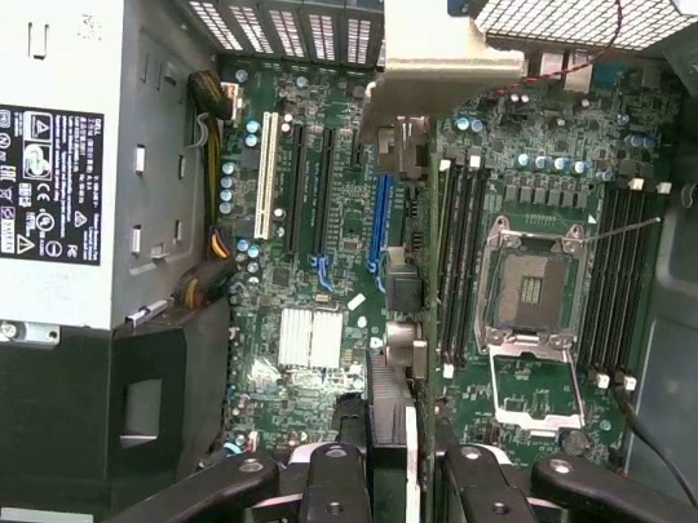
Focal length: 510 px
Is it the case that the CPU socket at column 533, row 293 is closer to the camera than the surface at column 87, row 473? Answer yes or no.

No

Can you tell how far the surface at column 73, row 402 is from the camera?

Estimated at 22.8 centimetres.

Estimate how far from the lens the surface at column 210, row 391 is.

It's roughly 31.6 centimetres from the lens.

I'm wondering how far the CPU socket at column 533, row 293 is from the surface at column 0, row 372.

Around 32.4 centimetres.

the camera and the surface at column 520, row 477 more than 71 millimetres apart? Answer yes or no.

Yes

